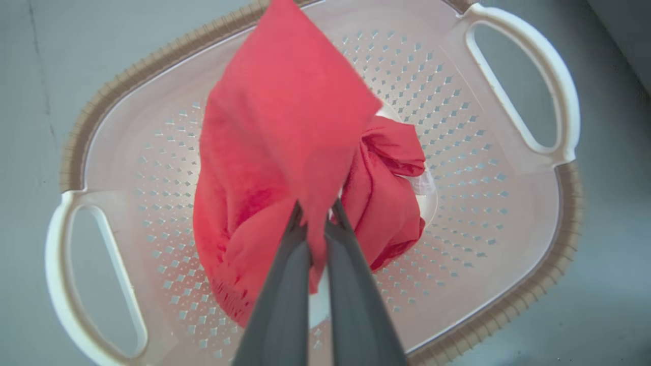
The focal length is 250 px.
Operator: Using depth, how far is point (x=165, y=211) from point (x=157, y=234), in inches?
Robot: 0.9 in
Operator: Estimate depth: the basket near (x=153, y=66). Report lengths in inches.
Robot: 6.2 in
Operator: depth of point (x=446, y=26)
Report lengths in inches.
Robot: 7.0 in
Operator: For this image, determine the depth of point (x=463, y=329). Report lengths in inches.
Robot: 5.2 in
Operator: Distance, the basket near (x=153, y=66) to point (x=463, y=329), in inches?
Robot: 9.7 in
